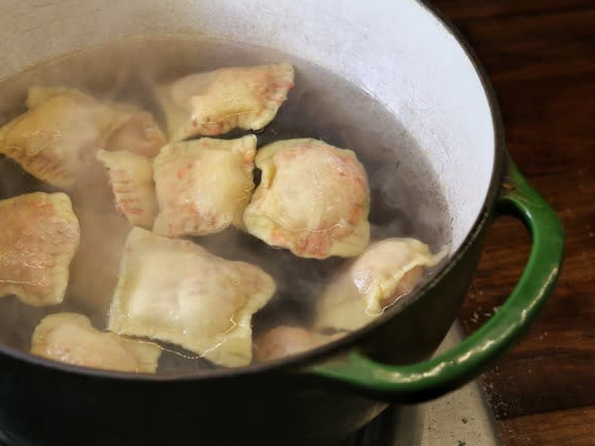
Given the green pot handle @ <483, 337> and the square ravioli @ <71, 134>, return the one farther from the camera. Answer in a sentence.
That would be the square ravioli.
